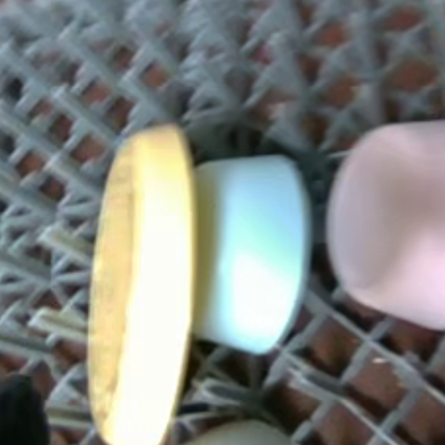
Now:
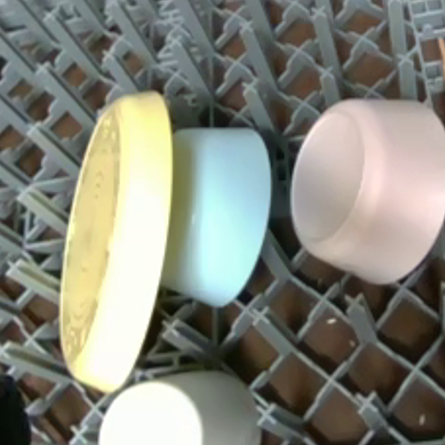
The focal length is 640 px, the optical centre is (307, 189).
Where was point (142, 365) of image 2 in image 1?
[178, 412]
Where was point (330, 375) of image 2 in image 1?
[378, 426]
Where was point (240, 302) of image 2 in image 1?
[278, 345]
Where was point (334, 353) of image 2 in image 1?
[383, 397]
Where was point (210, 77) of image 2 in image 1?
[239, 88]
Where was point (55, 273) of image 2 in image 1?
[84, 314]
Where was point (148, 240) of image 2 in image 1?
[167, 306]
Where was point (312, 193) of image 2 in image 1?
[352, 231]
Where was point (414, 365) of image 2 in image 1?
out of view
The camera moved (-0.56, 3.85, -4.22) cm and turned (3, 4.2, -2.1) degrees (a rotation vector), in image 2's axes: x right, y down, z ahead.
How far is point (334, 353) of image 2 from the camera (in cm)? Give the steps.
Same point in image 1: (383, 397)
Lens distortion: small
With the camera's turn undone = (383, 397) rotated by (-3, -4.2, 2.1) degrees = (328, 435)
Parallax in y = 435 - 353 = 82 px
Pixels from centre = 435 - 189 = 246 px
Depth = (focal length * move down - pixels from centre * move ahead) / parallax = (640 * 3.85 - 246 * (-4.22)) / 82 = (2464 - (-1038.12)) / 82 = 3502.12 / 82 = 42.7 cm
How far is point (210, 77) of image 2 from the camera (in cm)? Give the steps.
Same point in image 1: (239, 88)
Lens distortion: small
With the camera's turn undone = (239, 88) rotated by (-3, -4.2, 2.1) degrees = (195, 118)
Parallax in y = 118 - 77 = 41 px
Pixels from centre = 118 - 189 = -71 px
Depth = (focal length * move down - pixels from centre * move ahead) / parallax = (640 * 3.85 - (-71) * (-4.22)) / 41 = (2464 - 299.62) / 41 = 2164.38 / 41 = 52.8 cm
